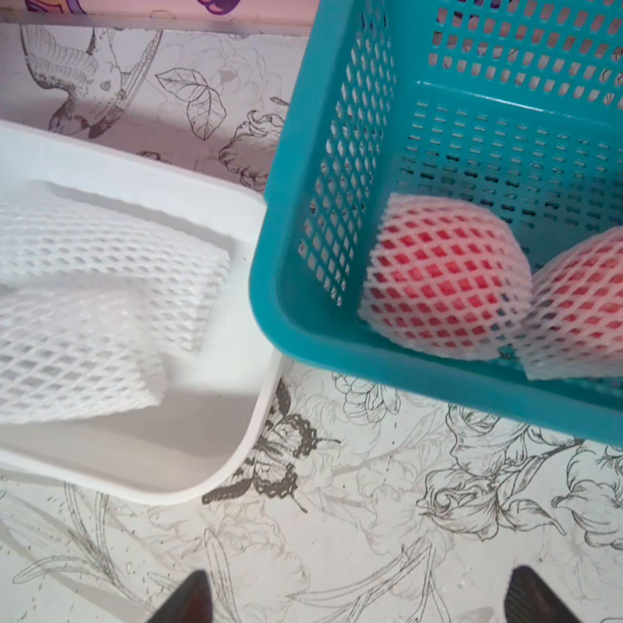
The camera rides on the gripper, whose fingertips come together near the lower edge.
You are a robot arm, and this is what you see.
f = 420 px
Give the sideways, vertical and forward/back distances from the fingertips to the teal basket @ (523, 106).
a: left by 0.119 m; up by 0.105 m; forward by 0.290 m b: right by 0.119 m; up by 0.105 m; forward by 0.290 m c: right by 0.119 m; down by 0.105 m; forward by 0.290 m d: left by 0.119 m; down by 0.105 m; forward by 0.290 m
b
